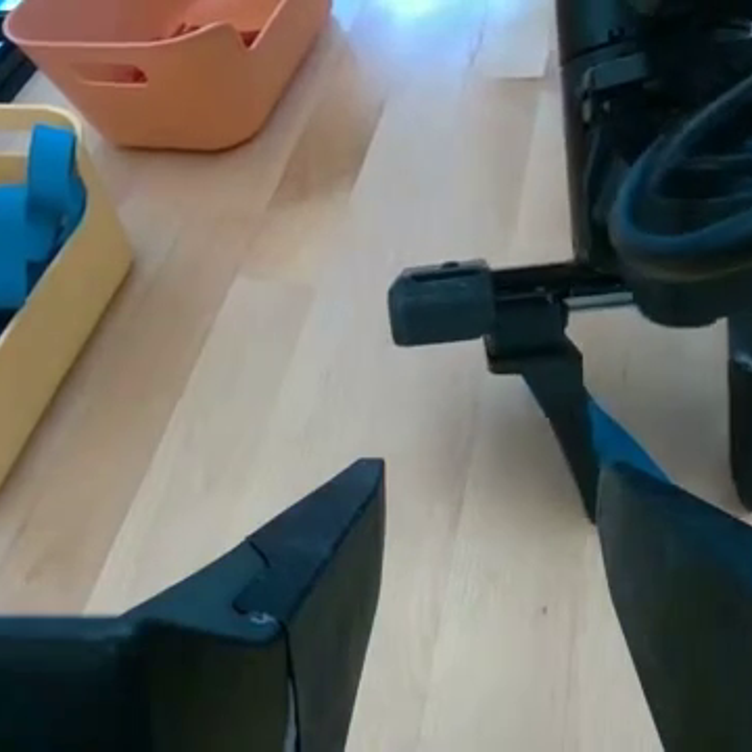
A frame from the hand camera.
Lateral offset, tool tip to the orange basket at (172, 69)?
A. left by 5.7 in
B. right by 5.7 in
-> A
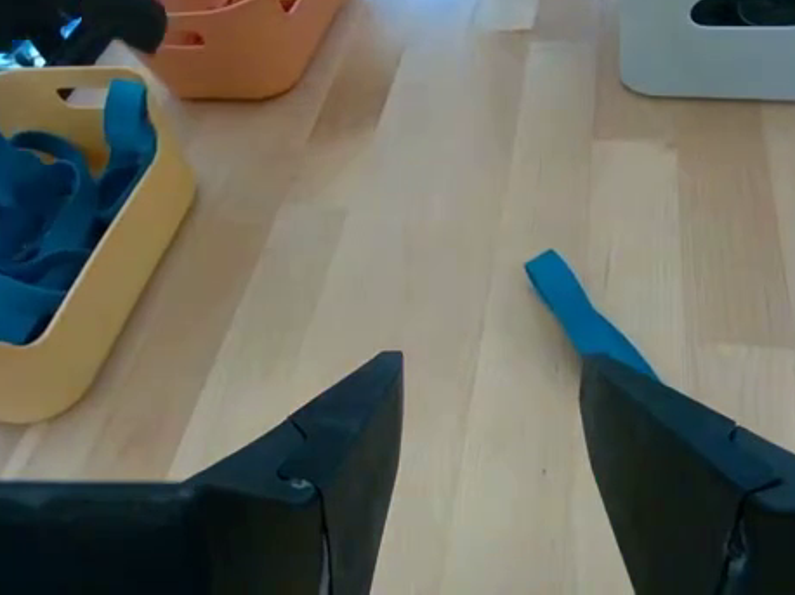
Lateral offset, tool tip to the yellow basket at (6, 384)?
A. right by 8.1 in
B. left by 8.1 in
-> B
